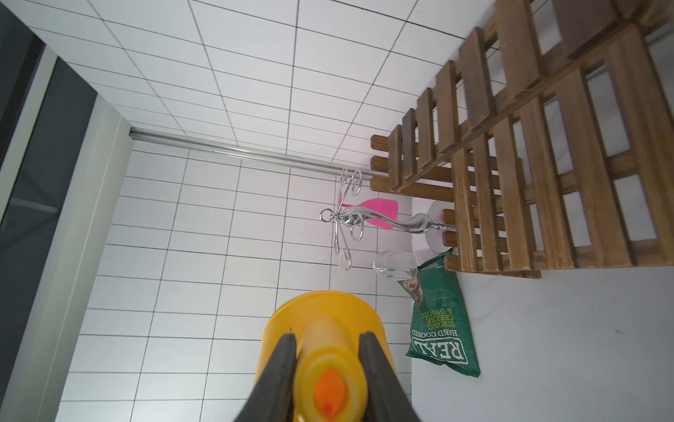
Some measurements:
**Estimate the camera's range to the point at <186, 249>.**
about 28.3in

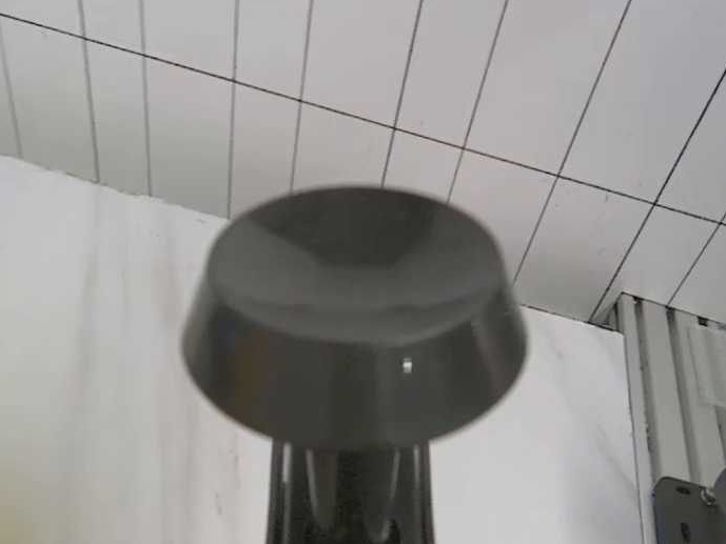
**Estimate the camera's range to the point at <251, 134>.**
about 24.6in

